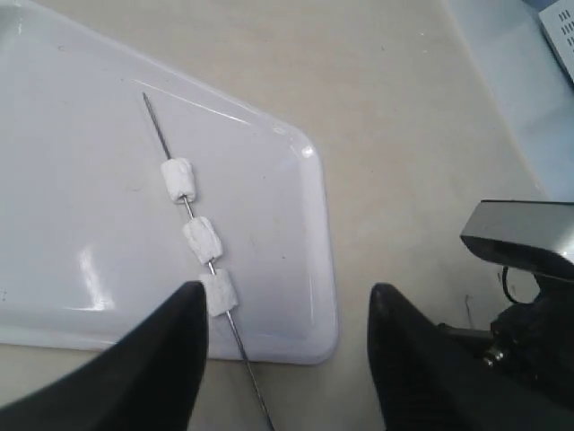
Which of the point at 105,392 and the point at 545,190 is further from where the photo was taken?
the point at 545,190

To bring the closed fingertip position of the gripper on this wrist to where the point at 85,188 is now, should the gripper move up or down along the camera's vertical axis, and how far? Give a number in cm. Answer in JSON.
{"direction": "up", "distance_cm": 3.6}

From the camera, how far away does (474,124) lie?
2.324 ft

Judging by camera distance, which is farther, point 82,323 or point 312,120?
point 312,120

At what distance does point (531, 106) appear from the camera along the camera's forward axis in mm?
976

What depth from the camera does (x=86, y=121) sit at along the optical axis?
266 mm

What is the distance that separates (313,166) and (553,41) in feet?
4.441

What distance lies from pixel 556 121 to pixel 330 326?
1009mm

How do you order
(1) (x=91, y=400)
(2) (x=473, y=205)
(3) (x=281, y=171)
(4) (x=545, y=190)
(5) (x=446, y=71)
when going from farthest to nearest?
(4) (x=545, y=190) → (5) (x=446, y=71) → (2) (x=473, y=205) → (3) (x=281, y=171) → (1) (x=91, y=400)

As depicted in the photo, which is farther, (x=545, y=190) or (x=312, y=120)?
(x=545, y=190)

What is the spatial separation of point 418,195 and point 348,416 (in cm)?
26.8

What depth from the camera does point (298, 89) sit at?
0.432 m

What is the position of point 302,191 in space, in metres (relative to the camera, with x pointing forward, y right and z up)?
(0.365, 0.014, 0.003)

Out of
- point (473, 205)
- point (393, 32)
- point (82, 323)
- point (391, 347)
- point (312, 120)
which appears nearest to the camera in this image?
point (391, 347)

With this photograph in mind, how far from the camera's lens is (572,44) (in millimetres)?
1330

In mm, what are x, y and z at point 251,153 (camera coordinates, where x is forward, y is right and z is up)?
(347, -27, 33)

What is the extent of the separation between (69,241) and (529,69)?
1180mm

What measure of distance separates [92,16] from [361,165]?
27.0 cm

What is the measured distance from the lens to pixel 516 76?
991 mm

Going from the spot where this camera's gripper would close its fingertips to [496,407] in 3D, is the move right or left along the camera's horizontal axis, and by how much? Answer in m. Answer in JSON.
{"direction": "right", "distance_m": 0.029}

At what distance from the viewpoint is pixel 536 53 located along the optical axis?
49.13 inches

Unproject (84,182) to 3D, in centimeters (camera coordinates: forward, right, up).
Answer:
(24.9, -11.3, 0.7)

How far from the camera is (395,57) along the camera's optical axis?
0.615 m

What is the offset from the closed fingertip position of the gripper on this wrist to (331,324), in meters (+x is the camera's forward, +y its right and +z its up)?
(0.198, 0.031, -0.061)

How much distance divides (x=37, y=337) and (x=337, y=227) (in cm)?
24.4

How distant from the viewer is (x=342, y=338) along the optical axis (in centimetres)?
33.0

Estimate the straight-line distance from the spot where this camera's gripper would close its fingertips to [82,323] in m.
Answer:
0.144
